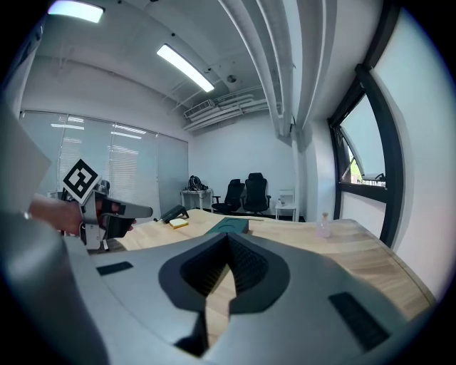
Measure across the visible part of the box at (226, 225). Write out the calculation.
Actual span ≈ 17.3 cm
Edges: (214, 225), (248, 225)
Apparent span = 248 − 214 = 34 px
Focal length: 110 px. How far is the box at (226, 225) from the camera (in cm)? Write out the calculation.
Depth = focal length × actual span ÷ apparent span = 110 × 17.3 ÷ 34 = 56.0 cm
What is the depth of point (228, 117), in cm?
276.4
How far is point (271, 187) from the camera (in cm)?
257.4
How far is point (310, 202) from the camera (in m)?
1.647
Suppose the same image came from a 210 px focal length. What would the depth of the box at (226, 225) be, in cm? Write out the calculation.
Depth = focal length × actual span ÷ apparent span = 210 × 17.3 ÷ 34 = 106.9 cm
